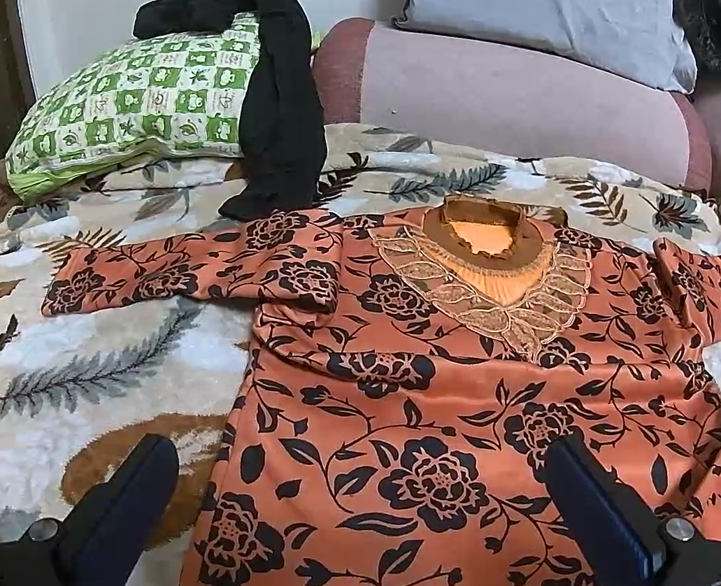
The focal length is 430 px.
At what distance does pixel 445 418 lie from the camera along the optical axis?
1.005 feet

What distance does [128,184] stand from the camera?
1.825 feet

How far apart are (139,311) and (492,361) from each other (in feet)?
1.054

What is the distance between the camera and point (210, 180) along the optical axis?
0.565 metres

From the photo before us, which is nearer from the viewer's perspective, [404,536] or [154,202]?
[404,536]

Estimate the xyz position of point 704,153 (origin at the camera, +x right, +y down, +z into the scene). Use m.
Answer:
(0.687, -0.290, 0.621)

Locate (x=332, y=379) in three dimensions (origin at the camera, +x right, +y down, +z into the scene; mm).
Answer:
(-23, 69, 340)

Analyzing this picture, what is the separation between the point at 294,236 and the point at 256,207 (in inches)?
4.55

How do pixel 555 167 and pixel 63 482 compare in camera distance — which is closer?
pixel 63 482

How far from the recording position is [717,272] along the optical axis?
1.575 ft

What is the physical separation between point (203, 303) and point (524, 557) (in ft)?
1.093

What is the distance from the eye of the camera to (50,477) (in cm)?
24.6

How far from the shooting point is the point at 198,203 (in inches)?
20.55

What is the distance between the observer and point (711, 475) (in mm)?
227

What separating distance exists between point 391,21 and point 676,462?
0.874 metres

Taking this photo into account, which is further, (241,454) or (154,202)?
(154,202)

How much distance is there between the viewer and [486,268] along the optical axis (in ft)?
1.516

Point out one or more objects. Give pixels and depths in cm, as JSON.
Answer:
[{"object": "leaf-patterned blanket", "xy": [12, 393], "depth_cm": 29.8}, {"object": "black garment", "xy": [278, 99], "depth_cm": 53.9}, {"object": "green checked pillow", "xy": [131, 106], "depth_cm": 49.3}]
